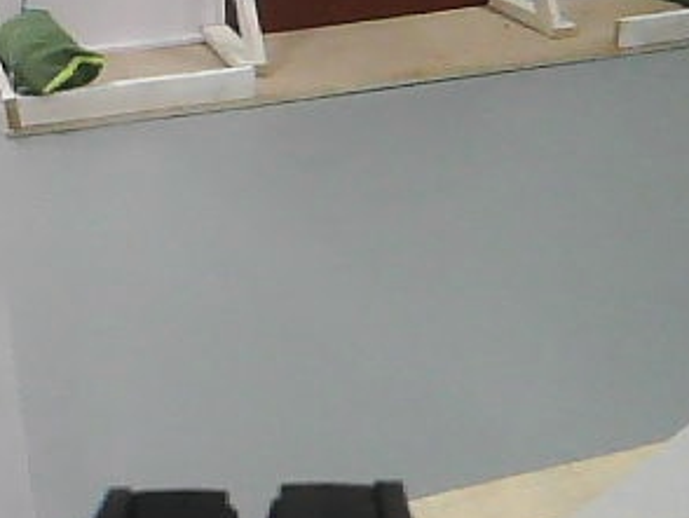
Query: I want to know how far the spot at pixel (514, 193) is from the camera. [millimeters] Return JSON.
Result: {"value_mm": 2422}
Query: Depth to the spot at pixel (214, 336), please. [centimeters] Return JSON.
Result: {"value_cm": 189.7}
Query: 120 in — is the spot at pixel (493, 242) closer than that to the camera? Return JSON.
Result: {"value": true}
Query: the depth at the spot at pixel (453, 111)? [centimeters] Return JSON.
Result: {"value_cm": 283.9}
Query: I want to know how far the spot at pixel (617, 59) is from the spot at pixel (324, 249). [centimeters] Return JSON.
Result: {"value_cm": 131.9}
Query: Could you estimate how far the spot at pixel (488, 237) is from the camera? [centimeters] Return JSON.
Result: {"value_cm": 224.1}
